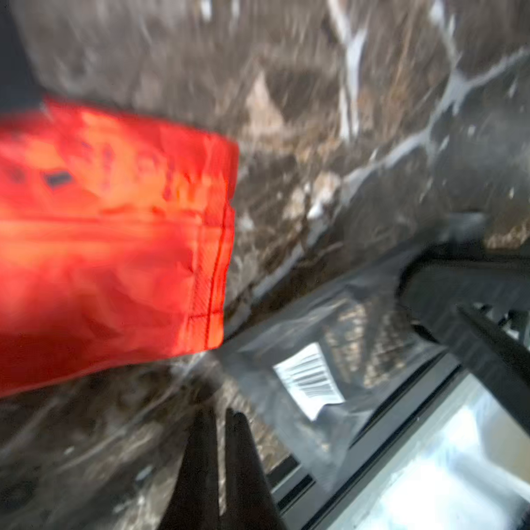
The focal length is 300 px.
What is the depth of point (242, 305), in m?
0.097
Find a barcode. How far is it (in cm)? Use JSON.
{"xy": [303, 372], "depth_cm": 10.9}
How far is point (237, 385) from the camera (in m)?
0.102
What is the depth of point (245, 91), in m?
0.081
